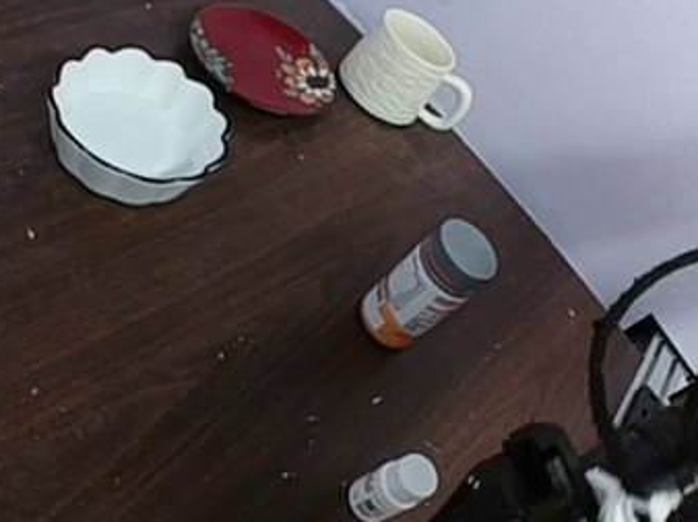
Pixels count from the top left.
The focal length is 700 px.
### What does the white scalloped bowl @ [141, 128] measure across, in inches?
5 in

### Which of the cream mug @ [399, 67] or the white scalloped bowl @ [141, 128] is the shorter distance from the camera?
the white scalloped bowl

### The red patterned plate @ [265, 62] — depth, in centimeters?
67 cm

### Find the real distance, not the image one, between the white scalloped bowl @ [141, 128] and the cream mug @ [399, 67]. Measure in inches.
11 in

